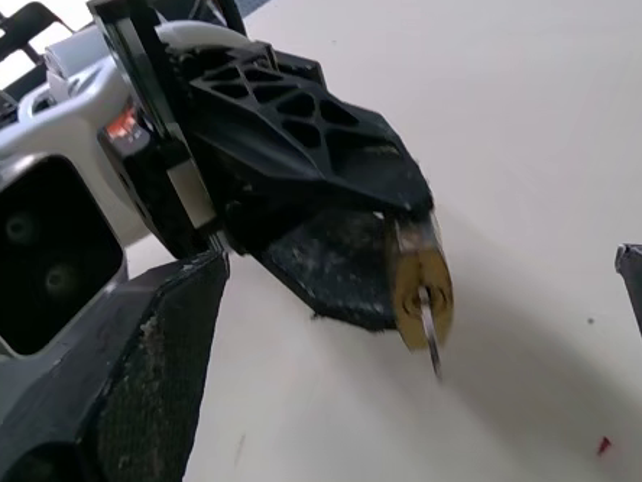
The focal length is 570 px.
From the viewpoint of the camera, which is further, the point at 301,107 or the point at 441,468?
the point at 441,468

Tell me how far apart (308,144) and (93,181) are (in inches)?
3.12

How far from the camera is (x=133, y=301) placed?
0.253ft

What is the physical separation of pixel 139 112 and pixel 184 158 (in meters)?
0.02

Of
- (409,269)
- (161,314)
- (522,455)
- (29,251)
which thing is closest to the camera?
(161,314)

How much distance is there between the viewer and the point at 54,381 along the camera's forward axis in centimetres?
6.6

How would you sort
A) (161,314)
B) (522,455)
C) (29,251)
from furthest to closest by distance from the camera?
(522,455) → (29,251) → (161,314)

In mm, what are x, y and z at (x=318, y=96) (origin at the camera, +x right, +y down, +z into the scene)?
(0, -30, 118)

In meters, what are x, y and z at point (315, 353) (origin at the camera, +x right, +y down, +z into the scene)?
(-0.002, 0.055, 0.284)

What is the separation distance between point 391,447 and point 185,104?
0.16 m

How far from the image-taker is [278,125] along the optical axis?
0.374 feet

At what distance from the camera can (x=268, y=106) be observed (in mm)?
119

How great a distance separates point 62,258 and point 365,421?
5.64 inches

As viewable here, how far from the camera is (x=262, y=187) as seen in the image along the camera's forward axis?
4.69 inches

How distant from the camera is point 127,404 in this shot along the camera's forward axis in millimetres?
66

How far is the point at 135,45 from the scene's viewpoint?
5.13 inches

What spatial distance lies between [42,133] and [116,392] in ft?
0.38

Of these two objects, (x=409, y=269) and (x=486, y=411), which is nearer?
(x=409, y=269)

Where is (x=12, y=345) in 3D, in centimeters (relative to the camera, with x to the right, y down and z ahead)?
(-7.5, 2.5, 14.6)

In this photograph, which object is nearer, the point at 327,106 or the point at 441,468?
the point at 327,106

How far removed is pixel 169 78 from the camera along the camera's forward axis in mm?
136

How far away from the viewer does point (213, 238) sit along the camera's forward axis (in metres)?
0.17

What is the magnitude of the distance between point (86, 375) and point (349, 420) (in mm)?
197
